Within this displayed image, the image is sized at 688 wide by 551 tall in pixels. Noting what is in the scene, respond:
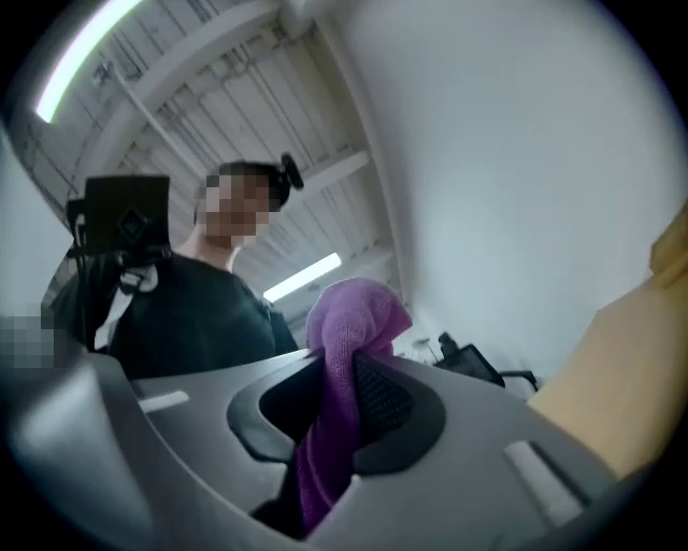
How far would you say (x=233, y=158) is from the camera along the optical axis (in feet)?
3.823

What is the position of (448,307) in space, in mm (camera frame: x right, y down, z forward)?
(1308, 462, 1798)

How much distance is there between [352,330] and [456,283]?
1.676m

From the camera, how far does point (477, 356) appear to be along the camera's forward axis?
2.954 ft

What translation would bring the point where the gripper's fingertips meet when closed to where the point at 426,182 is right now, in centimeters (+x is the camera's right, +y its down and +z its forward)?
(60.1, -68.6, 91.1)

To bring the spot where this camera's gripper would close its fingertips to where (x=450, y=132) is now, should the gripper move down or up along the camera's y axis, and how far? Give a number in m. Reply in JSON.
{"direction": "up", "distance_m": 0.733}

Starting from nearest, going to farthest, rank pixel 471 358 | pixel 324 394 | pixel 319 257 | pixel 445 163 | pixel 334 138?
pixel 324 394 → pixel 445 163 → pixel 471 358 → pixel 334 138 → pixel 319 257

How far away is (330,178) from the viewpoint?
1.404 m

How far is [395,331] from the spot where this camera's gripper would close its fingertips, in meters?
0.046

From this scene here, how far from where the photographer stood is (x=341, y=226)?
219.9 centimetres

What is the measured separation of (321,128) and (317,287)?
229.3 cm

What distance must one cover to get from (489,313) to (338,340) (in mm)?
1567

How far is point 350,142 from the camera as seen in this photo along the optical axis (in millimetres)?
1418

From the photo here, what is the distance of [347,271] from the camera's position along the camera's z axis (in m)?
2.761

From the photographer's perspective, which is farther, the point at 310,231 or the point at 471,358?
the point at 310,231

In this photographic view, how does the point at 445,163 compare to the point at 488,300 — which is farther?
the point at 488,300

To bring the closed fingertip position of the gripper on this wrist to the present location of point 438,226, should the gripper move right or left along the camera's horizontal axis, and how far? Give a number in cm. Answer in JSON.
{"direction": "right", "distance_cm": 78.5}

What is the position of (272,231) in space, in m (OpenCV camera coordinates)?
(-0.881, -0.473, 1.889)

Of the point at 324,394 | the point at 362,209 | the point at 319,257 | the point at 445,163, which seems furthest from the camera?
the point at 319,257

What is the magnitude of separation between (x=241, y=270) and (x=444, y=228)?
2514 mm

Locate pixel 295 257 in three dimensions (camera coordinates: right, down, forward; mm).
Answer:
(-715, -183, 2326)

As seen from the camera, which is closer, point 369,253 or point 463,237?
point 463,237

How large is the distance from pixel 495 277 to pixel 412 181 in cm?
94.2

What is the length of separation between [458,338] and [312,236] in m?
2.495

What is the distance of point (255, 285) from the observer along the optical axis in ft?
8.093

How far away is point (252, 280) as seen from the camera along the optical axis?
2.349 metres

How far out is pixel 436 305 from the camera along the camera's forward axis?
2170mm
